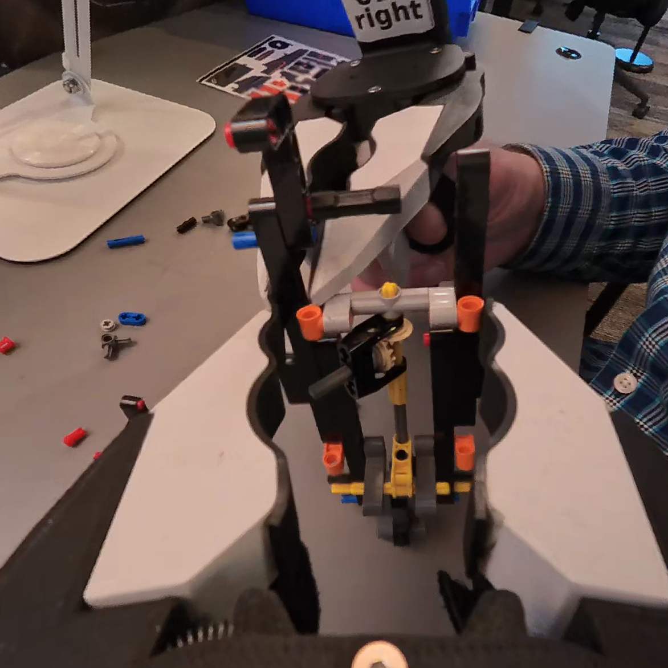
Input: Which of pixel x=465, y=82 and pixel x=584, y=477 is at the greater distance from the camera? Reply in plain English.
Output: That would be pixel x=465, y=82.
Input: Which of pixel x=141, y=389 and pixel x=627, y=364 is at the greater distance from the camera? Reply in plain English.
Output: That would be pixel x=141, y=389.
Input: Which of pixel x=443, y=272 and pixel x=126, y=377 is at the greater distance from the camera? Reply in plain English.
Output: That would be pixel x=126, y=377.
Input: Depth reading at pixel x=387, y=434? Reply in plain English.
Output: The camera is 10.3 inches from pixel x=387, y=434.
